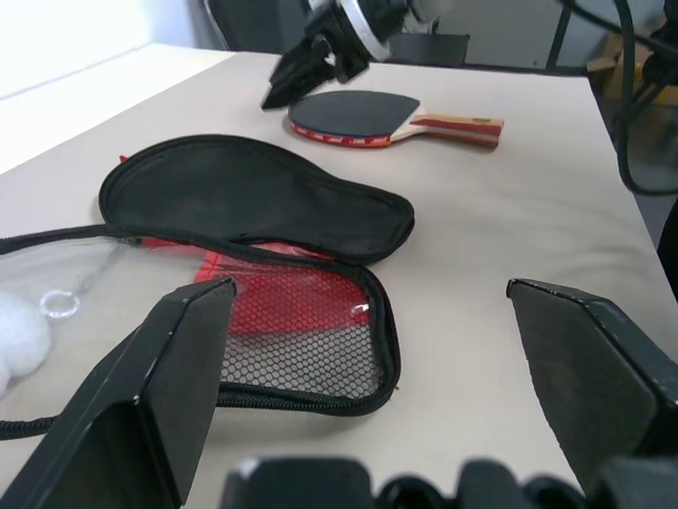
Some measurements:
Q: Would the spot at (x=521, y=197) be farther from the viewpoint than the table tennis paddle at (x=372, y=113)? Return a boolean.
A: false
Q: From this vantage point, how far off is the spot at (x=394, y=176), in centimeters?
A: 40.5
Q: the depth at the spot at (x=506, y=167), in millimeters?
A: 408
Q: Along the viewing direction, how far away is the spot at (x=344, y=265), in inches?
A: 11.6
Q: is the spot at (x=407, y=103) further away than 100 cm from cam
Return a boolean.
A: false
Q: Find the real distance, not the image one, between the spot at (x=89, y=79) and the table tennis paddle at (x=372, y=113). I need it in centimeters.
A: 50.6
